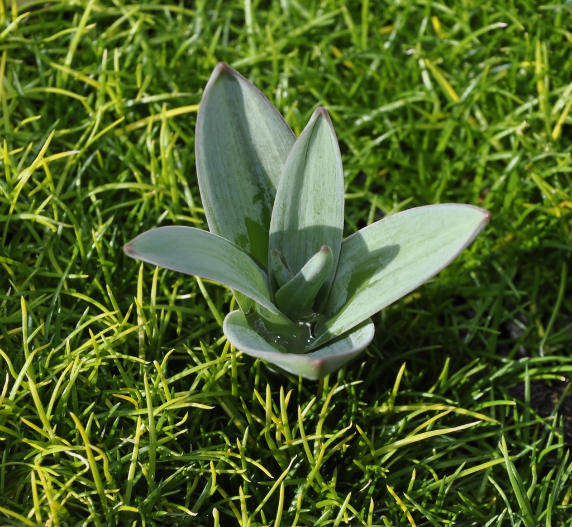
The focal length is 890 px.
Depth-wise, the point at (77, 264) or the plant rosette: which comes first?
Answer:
the plant rosette
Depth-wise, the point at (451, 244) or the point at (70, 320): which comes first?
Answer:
the point at (451, 244)
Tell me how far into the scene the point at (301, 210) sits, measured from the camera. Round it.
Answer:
roughly 33 cm
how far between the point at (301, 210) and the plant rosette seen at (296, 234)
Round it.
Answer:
roughly 1 cm
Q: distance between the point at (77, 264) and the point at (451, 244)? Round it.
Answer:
roughly 18 cm
